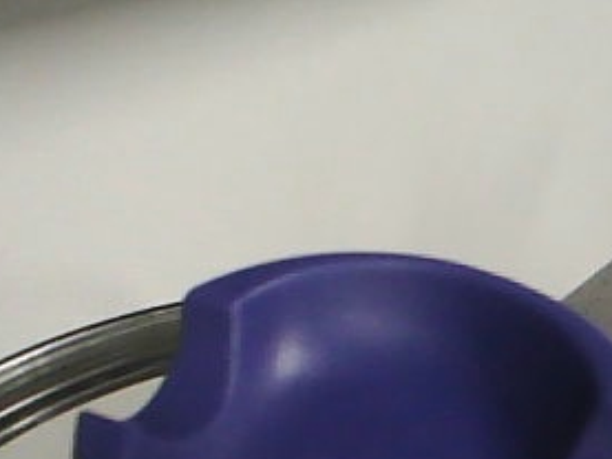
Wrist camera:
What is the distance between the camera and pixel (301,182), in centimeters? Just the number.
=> 45.6
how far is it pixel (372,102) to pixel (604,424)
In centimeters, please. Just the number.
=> 37.4
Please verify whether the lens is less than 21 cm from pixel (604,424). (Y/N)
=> Y
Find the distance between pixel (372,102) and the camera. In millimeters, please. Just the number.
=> 479
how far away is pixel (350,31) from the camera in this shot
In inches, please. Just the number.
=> 17.9
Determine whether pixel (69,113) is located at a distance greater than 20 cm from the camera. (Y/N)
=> Y
